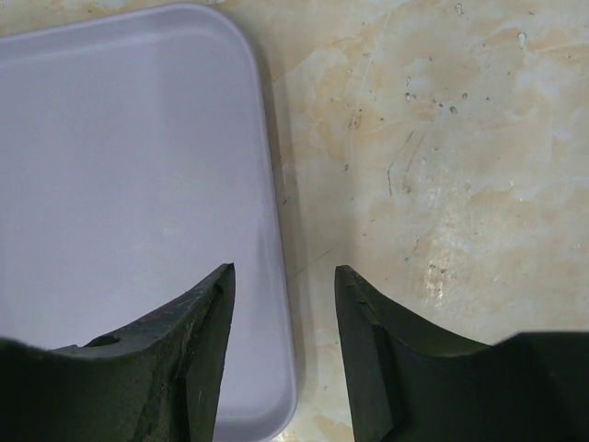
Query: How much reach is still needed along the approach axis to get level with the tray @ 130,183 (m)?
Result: 0.057 m or so.
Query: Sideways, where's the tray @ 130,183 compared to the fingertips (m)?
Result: About 0.082 m to the left.
